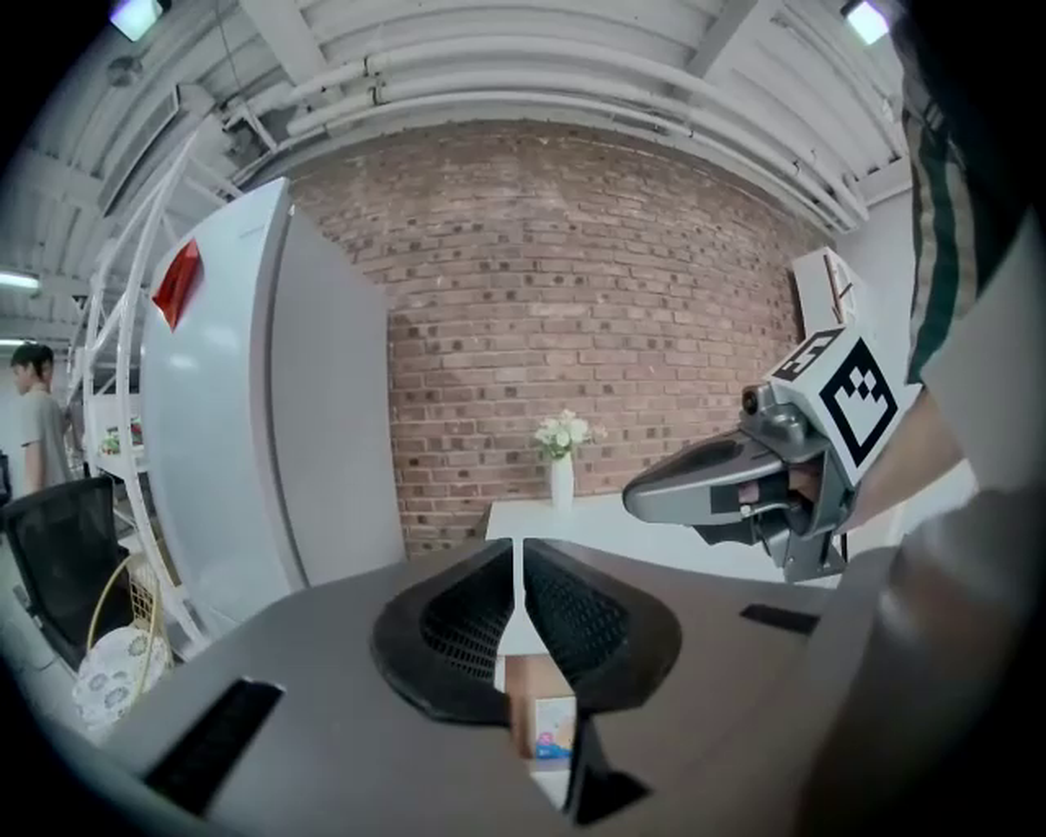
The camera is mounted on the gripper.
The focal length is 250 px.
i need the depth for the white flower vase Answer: 82.1cm
